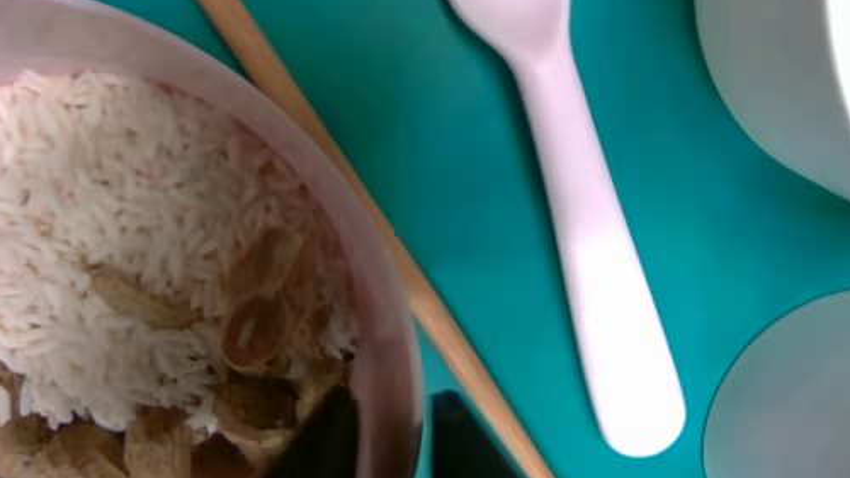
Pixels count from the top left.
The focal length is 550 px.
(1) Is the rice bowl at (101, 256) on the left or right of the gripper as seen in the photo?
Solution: Left, that's it.
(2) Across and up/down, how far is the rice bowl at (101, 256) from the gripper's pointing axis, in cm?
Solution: Shift 5.2 centimetres left and 2.3 centimetres up.
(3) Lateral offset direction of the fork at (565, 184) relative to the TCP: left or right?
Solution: Right, that's it.
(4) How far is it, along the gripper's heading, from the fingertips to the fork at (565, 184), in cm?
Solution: Still 4.4 centimetres.
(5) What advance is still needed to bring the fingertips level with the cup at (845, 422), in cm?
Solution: The cup at (845, 422): 1.6 centimetres.
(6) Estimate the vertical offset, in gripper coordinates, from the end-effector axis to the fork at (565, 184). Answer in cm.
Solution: It's 2.4 centimetres up in the gripper's frame.
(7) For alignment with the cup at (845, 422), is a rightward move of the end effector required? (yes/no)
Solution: yes
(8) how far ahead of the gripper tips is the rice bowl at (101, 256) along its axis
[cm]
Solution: Still 1.5 centimetres.
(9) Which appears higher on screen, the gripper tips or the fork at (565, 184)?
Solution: The fork at (565, 184) is higher in the photo.
